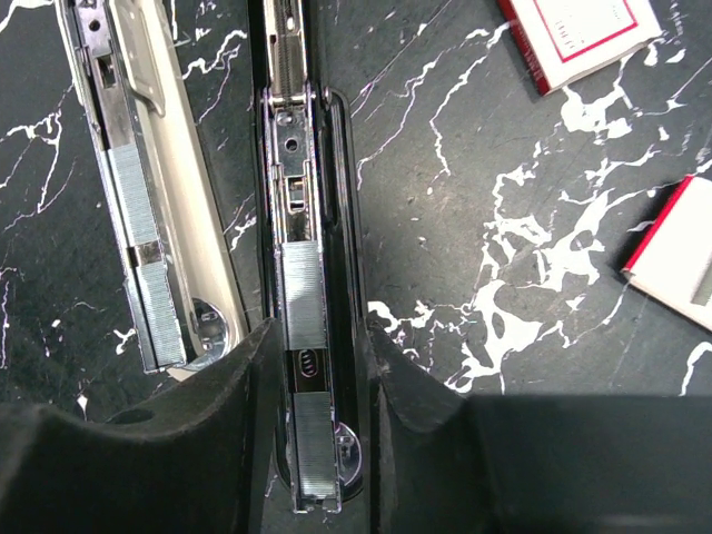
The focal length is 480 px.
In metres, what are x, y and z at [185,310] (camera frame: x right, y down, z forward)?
(-0.059, 0.015, 0.164)

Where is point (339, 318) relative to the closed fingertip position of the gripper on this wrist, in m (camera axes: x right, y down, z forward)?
(0.007, -0.003, 0.006)

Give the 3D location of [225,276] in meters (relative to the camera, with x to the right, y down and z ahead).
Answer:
(-0.050, 0.004, 0.183)

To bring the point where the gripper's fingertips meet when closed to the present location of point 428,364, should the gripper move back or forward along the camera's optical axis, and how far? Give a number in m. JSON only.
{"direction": "forward", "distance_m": 0.036}

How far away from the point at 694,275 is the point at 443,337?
0.088m

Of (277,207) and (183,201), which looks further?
(183,201)

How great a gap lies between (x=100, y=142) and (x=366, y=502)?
0.540 feet

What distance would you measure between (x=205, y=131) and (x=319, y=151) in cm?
5.8

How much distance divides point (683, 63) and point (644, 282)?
0.255 feet

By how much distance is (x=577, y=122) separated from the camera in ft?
0.574

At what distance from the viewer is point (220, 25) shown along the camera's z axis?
7.17 inches

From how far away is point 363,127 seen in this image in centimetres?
18.1

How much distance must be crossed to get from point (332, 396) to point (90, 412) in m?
0.115

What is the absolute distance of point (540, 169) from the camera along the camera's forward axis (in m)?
0.177

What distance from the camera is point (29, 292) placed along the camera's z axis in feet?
0.640

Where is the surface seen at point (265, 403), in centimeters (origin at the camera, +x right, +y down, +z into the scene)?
(-2.4, 3.7, 12.9)

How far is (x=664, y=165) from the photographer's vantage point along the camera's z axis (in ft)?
0.569

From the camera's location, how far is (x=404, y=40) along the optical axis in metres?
0.178

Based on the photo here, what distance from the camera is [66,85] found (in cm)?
18.8

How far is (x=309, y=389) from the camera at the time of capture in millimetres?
149

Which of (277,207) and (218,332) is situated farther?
(218,332)

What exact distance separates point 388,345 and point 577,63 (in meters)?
0.118

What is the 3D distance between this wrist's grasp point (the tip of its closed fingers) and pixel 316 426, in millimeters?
31

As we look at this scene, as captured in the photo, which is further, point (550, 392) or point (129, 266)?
point (550, 392)

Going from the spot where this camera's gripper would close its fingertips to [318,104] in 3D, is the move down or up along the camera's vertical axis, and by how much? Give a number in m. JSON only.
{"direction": "up", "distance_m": 0.072}
